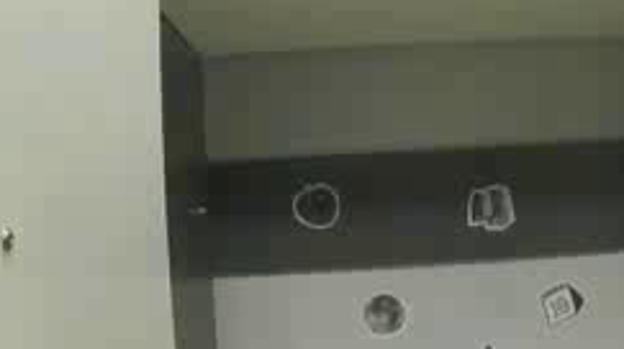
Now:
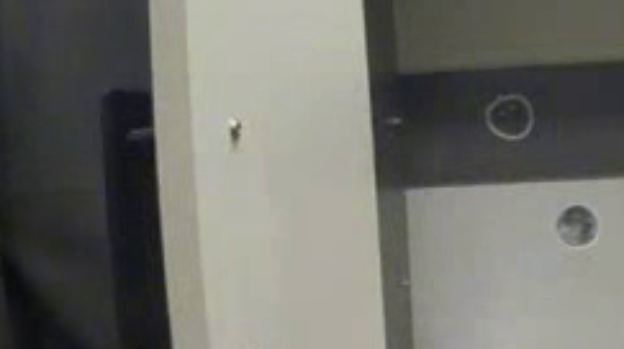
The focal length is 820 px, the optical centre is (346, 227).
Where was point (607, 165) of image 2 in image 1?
[415, 253]
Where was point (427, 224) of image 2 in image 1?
[233, 313]
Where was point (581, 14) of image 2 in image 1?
[388, 100]
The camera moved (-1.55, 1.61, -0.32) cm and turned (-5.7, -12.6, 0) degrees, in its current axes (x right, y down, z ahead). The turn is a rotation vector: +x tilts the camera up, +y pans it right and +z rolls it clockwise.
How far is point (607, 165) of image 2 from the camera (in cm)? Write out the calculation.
Same point in image 1: (415, 253)
Lens distortion: too large to triangulate
Depth by eye: about 72.0 cm
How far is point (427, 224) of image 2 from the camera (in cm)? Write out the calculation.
Same point in image 1: (233, 313)
Lens distortion: too large to triangulate
Depth by eye: about 75.9 cm
